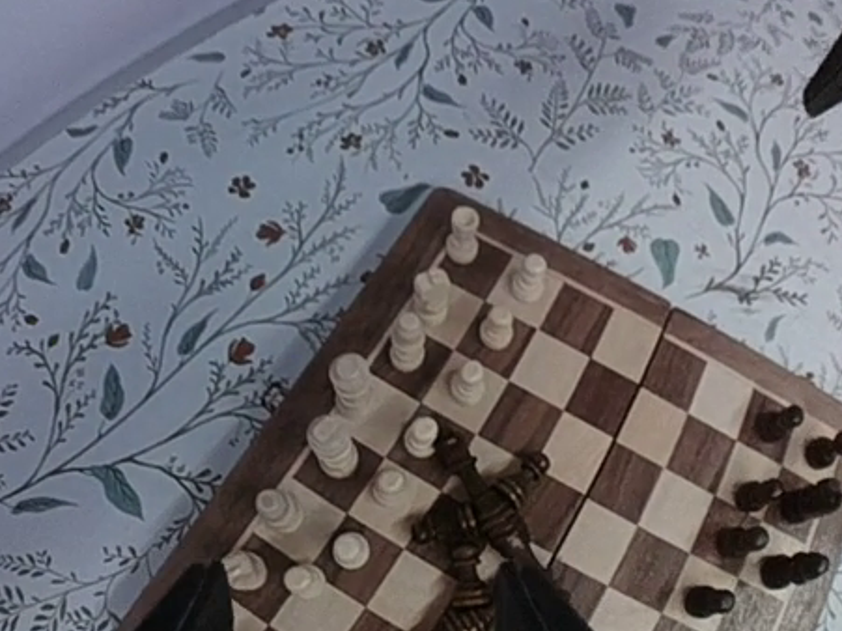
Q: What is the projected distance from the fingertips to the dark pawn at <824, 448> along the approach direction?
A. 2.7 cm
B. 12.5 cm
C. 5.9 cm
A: B
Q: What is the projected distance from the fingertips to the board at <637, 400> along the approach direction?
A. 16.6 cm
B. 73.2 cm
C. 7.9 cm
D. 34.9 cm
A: A
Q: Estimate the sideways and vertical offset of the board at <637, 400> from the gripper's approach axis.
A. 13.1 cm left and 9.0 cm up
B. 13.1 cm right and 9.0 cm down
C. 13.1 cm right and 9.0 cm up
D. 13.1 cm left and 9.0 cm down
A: B
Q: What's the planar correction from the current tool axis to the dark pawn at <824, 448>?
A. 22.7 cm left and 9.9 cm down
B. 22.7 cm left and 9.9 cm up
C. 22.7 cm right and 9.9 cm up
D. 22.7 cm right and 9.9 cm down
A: D
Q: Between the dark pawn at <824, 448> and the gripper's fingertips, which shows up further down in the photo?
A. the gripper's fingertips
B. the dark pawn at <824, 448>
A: A
